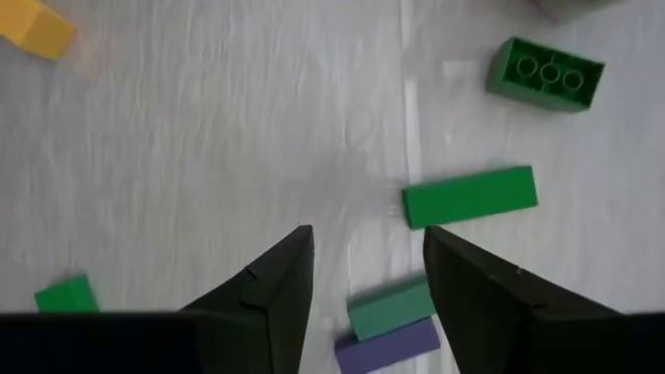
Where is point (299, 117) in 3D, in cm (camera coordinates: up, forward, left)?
(5.1, 25.1, 2.5)

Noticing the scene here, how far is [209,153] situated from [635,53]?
0.323 m

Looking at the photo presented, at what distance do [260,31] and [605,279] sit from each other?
0.320m

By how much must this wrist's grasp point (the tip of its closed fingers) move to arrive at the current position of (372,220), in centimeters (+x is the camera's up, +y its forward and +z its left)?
(-0.7, 14.5, -1.9)

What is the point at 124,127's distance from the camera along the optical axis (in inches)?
9.97

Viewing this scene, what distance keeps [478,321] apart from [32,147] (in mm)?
323

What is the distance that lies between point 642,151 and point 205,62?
33.3 centimetres

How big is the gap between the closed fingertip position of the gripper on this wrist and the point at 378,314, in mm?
152

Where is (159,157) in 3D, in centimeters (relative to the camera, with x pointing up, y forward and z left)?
(2.2, 25.4, 13.1)

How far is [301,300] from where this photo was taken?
0.088 metres

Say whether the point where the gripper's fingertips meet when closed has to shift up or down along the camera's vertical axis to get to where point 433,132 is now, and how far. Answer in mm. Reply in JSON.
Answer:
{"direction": "up", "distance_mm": 59}

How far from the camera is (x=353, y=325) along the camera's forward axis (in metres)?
0.242

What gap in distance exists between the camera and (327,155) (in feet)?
0.827

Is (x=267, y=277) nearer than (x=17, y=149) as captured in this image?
Yes

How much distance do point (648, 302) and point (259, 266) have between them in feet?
1.049

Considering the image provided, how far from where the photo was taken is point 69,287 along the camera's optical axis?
0.244 metres

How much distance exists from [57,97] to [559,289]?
1.072ft

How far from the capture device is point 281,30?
249 millimetres

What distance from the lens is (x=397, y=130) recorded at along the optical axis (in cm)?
25.1

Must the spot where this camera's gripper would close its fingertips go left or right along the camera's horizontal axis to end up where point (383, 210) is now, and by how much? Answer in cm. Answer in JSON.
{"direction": "right", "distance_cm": 2.8}

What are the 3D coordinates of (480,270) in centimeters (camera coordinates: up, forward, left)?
(-1.8, 7.3, -3.2)

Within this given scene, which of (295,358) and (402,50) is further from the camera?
(402,50)

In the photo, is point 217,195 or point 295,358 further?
point 217,195

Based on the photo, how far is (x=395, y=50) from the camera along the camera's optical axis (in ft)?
0.814

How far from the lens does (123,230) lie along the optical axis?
257mm
